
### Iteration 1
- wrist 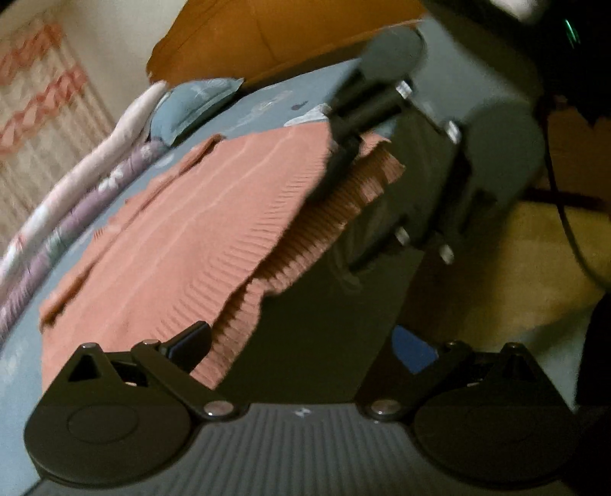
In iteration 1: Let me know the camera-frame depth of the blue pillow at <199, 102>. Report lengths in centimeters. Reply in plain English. From the lens, the blue pillow at <199, 102> is about 92.1cm away.

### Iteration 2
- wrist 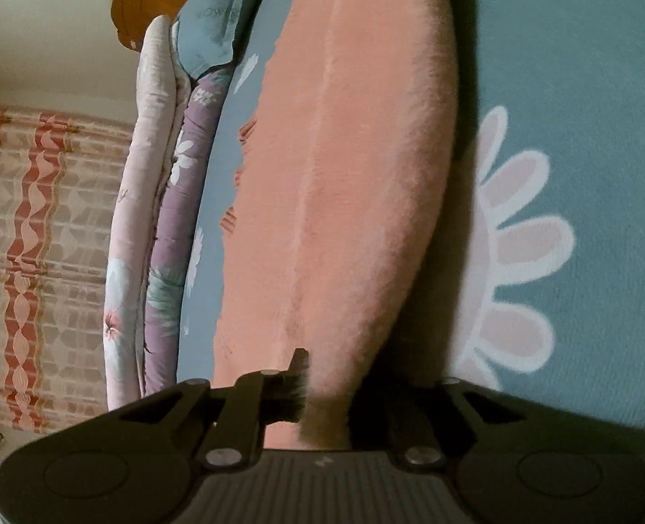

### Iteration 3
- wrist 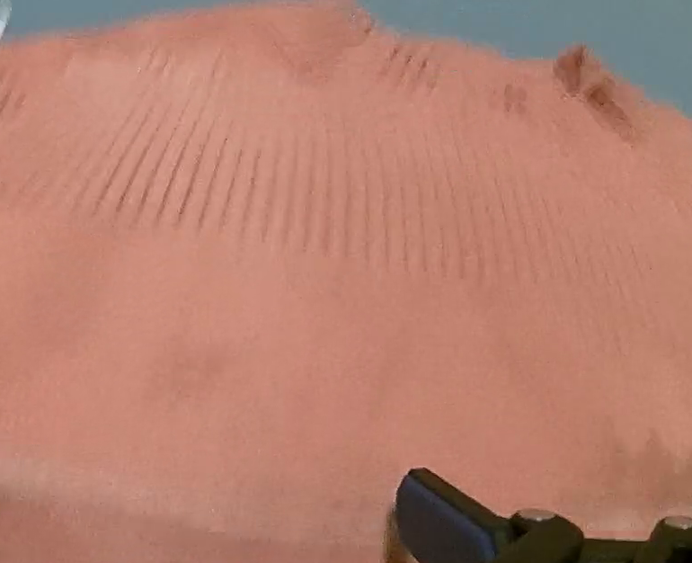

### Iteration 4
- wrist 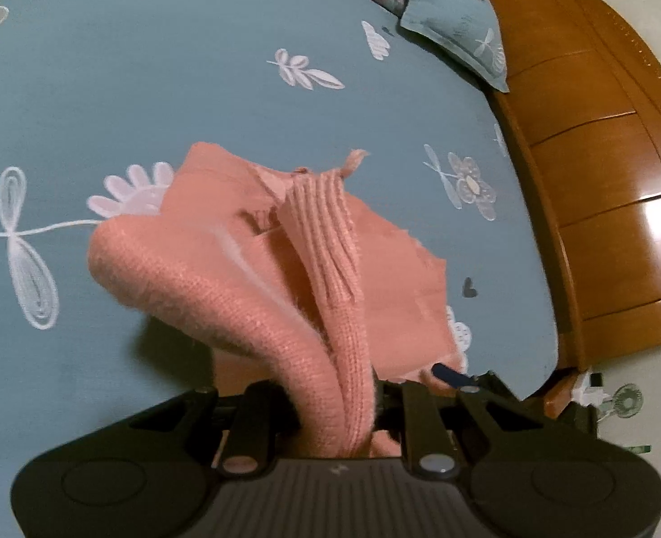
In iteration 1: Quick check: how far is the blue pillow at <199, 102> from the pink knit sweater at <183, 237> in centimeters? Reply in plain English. The Euclidean distance from the blue pillow at <199, 102> to the pink knit sweater at <183, 237> measures 92.4cm.
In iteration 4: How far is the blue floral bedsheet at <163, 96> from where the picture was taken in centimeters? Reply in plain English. Along the camera's viewing axis, the blue floral bedsheet at <163, 96> is 26.9cm out.
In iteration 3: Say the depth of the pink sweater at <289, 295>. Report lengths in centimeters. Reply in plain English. Looking through the camera, the pink sweater at <289, 295> is about 16.6cm away.
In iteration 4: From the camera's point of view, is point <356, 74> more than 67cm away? no
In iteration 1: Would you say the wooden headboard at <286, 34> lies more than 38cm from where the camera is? yes
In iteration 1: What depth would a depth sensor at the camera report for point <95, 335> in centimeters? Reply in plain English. From where the picture was taken, point <95, 335> is about 21.0cm away.
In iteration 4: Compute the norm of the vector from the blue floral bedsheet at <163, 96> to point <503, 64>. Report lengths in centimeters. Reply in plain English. The distance from the blue floral bedsheet at <163, 96> to point <503, 64> is 96.3cm.
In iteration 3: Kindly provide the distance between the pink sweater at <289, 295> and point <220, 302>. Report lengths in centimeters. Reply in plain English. Between the pink sweater at <289, 295> and point <220, 302>, the distance is 1.7cm.
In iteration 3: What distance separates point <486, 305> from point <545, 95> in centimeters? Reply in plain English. The 3D distance between point <486, 305> and point <545, 95> comes to 12.4cm.
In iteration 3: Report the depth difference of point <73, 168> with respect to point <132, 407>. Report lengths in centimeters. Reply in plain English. Along the optical axis, point <73, 168> is offset behind point <132, 407> by 3.0cm.
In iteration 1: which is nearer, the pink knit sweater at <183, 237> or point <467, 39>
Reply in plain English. Measured from the camera, the closer of the pink knit sweater at <183, 237> and point <467, 39> is point <467, 39>.
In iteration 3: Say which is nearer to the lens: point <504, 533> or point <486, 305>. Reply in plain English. In the comparison between point <504, 533> and point <486, 305>, the closer to the camera is point <504, 533>.
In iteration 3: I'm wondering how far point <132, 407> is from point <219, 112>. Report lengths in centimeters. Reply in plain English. The distance separating point <219, 112> and point <132, 407> is roughly 9.9cm.
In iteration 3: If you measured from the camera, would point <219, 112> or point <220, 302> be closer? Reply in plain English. Between point <220, 302> and point <219, 112>, the nearer to the camera turns out to be point <220, 302>.
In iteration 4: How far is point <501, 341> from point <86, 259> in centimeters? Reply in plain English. The real-world distance between point <501, 341> and point <86, 259> is approximately 59.1cm.
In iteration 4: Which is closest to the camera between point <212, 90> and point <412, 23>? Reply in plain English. Of point <212, 90> and point <412, 23>, the camera is closer to point <212, 90>.
